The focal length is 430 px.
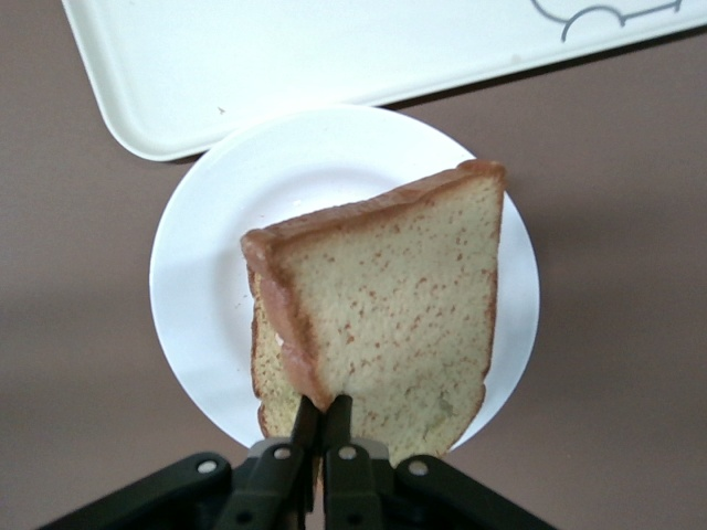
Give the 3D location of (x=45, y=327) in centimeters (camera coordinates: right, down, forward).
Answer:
(-22.5, 4.4, 30.7)

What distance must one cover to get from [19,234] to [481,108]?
0.315 m

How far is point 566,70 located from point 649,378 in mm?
196

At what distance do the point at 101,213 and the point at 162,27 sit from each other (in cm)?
12.4

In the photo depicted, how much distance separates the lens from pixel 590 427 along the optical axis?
28.2 cm

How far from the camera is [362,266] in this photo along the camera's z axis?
0.147m

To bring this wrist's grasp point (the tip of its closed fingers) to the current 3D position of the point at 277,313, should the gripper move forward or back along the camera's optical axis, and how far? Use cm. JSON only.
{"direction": "back", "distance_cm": 2.7}

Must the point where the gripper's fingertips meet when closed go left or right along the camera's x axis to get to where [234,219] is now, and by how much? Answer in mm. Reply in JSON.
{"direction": "left", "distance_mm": 59}

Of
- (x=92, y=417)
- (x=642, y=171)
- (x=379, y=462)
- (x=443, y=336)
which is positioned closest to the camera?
(x=379, y=462)

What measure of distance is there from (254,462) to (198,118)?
21.4 centimetres

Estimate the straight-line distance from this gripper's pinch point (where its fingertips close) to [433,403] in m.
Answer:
0.052

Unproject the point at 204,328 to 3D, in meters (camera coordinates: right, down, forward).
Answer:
(-0.093, 0.038, 0.261)

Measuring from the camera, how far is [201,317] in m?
0.260

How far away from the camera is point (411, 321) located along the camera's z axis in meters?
0.168

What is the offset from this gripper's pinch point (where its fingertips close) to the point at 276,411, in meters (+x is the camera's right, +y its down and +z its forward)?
(-0.020, -0.003, 0.003)

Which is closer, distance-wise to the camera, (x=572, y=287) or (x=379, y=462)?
(x=379, y=462)

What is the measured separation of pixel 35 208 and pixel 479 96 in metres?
0.296

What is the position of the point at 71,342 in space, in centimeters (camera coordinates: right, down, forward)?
(-20.7, 5.5, 30.7)

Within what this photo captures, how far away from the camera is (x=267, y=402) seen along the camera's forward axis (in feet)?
0.551

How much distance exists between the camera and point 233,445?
1.021ft

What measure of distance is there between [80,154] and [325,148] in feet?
0.548

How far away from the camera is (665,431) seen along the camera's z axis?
0.907 feet

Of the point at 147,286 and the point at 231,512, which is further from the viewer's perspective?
the point at 147,286

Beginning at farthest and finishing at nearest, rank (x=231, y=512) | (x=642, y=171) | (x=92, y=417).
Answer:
(x=92, y=417), (x=642, y=171), (x=231, y=512)

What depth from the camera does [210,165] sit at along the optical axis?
23.3 centimetres

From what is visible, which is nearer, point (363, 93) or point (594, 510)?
point (363, 93)

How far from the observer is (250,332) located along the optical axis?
26.5 cm
